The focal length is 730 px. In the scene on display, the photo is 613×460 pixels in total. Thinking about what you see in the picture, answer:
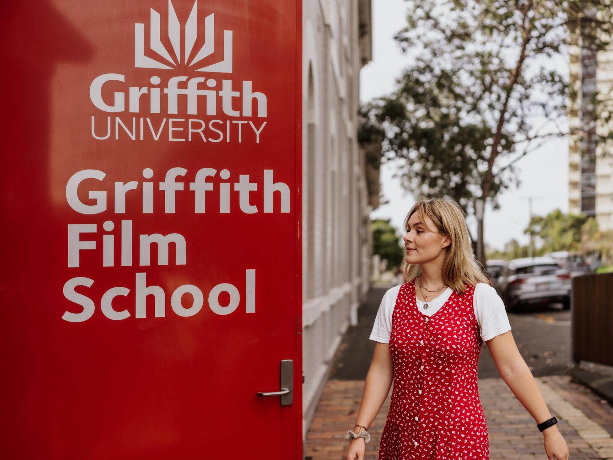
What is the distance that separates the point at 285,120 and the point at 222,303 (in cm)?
80

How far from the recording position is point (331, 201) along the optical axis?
11653 mm

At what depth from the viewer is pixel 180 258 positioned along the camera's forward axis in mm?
2890

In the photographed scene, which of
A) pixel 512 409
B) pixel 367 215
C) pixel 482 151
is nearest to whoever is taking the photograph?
pixel 512 409

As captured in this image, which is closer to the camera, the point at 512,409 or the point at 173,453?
the point at 173,453

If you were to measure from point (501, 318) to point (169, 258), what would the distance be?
51.3 inches

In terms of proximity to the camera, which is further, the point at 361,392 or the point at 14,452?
the point at 361,392

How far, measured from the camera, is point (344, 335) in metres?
15.6

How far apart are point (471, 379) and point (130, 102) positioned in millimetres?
1693

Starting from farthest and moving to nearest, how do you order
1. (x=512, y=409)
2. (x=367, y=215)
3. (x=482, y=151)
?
(x=367, y=215) → (x=482, y=151) → (x=512, y=409)

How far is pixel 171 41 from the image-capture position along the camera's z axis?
2.91 metres

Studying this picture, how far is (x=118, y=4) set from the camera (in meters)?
2.86

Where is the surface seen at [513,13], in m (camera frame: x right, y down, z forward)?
(4.65, -4.87, 16.36)

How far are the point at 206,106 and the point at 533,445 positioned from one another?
4.52 metres

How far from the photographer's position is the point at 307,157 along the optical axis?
838 centimetres

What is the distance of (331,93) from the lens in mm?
10910

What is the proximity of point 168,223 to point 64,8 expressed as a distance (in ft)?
3.02

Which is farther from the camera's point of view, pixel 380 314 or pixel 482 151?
pixel 482 151

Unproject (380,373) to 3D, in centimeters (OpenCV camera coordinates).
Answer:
(30, 57, 289)

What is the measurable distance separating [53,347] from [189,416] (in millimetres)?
590

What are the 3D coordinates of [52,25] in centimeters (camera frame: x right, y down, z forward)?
(-98, -79, 279)

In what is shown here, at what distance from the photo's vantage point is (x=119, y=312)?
2812 mm

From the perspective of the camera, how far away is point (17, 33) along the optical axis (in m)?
2.75
